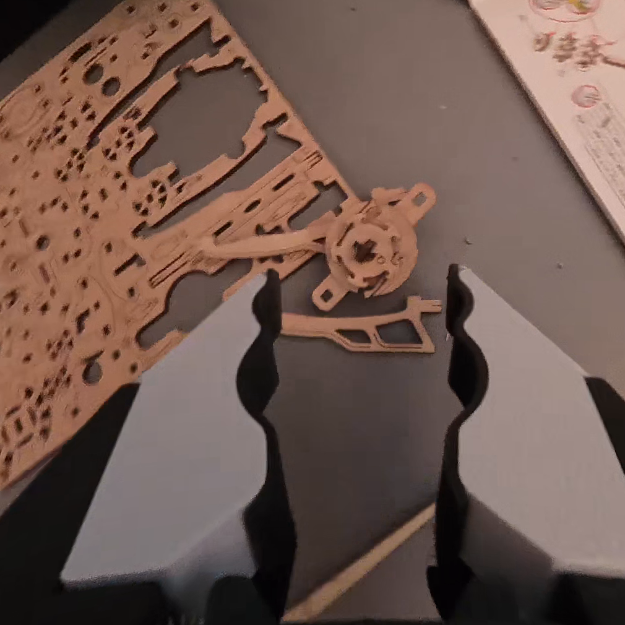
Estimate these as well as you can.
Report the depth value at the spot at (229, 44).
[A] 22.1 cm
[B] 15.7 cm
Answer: [A]
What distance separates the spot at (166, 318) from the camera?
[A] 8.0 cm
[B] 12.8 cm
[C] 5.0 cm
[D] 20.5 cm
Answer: [D]
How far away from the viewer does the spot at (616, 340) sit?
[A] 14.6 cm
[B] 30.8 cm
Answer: [A]
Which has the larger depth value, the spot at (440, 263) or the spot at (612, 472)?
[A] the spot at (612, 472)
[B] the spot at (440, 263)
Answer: [B]
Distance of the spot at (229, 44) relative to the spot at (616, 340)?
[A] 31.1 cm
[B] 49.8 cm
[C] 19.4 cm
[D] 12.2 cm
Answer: [C]
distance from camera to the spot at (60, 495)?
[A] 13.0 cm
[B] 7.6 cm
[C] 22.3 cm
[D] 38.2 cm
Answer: [B]
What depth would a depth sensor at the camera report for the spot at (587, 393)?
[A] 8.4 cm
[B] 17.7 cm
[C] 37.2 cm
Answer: [A]
